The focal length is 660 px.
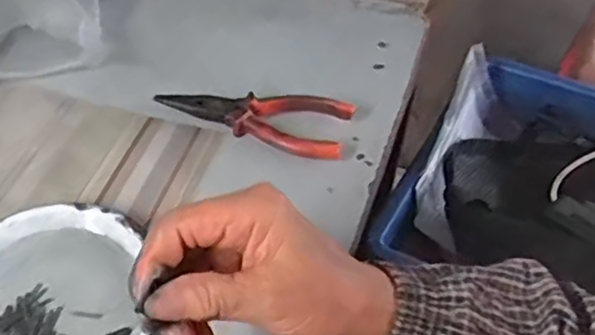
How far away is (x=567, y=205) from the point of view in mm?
577

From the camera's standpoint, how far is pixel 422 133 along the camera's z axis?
130.7cm

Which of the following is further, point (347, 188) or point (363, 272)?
point (347, 188)

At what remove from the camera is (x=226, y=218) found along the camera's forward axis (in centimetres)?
29.7

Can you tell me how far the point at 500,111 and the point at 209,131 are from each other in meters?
0.358

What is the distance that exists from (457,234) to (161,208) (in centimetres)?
29.1

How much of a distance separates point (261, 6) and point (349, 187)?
22.8 cm

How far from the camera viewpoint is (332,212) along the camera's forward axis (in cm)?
45.9

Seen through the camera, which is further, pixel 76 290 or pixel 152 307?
pixel 76 290

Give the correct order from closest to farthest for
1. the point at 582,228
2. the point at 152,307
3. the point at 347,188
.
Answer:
the point at 152,307 < the point at 347,188 < the point at 582,228

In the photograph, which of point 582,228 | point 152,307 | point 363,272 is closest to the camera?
point 152,307

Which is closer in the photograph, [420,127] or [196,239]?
[196,239]

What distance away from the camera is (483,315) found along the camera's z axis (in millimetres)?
346

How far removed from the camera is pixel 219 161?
0.479 m

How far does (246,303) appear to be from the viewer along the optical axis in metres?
0.289

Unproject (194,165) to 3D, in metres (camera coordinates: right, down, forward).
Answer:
(-0.075, -0.001, 0.480)

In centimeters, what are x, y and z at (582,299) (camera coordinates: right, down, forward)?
(15.4, 7.2, 38.1)

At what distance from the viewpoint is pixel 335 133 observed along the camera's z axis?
503 millimetres

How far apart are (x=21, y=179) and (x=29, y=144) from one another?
0.037m

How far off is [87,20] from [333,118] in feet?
0.732

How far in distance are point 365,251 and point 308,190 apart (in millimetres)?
94

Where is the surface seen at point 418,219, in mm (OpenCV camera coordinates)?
(107, 47, 610)

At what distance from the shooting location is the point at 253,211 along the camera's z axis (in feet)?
0.984
